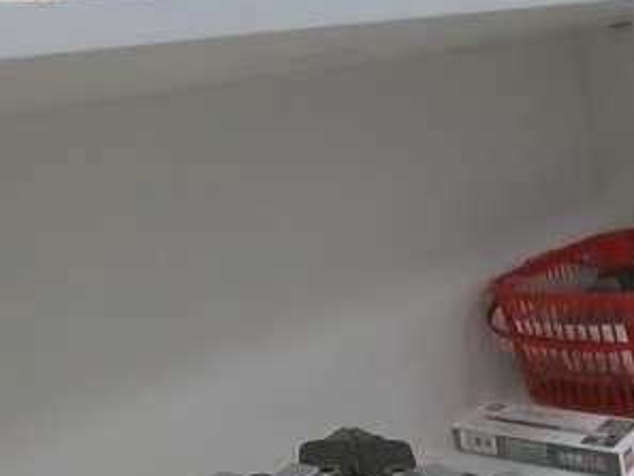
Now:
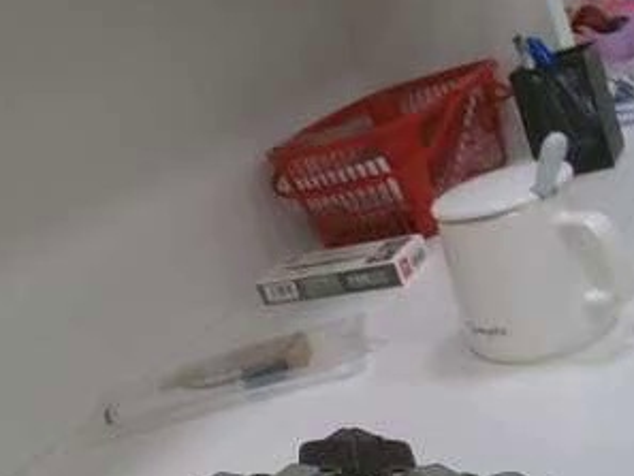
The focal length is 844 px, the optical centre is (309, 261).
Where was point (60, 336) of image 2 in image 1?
[244, 447]
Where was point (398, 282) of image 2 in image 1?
[617, 475]
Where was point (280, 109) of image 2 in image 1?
[510, 236]
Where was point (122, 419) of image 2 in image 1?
out of view
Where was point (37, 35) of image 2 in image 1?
[289, 131]
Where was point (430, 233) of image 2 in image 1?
out of view
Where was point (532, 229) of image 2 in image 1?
out of view
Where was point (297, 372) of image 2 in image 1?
out of view
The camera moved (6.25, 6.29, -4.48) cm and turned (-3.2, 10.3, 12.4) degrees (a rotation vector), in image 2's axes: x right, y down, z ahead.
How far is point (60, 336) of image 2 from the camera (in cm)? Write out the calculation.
In image 1: (244, 447)
Lens distortion: small
Without the rotation = (244, 447) rotated by (3.2, -10.3, -12.4) degrees = (128, 429)
Parallax in y = 429 − 336 = 93 px
Pixels from centre = 429 − 261 = 168 px
Depth = (focal length × move down − pixels from centre × move ahead) ÷ parallax = (844 × 6.29 − 168 × (-4.48)) ÷ 93 = (5308.76 − (-752.64)) ÷ 93 = 6061.4 ÷ 93 = 65.2 cm
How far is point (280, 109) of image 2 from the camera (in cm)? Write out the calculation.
In image 1: (510, 236)
Lens distortion: small
Without the rotation = (510, 236) rotated by (3.2, -10.3, -12.4) degrees = (341, 165)
Parallax in x = 341 − 280 = 61 px
Pixels from centre = 341 − 309 = 32 px
Depth = (focal length × move right − pixels from centre × move ahead) ÷ parallax = (844 × 6.25 − 32 × (-4.48)) ÷ 61 = (5275 − (-143.36)) ÷ 61 = 5418.36 ÷ 61 = 88.8 cm
